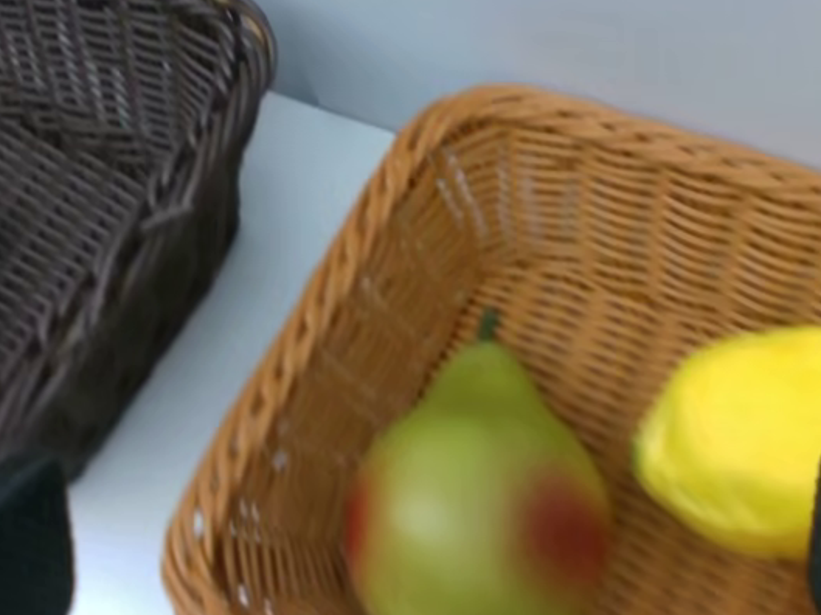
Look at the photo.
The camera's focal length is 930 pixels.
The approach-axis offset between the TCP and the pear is 9 cm.
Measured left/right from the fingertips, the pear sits 1 cm to the right.
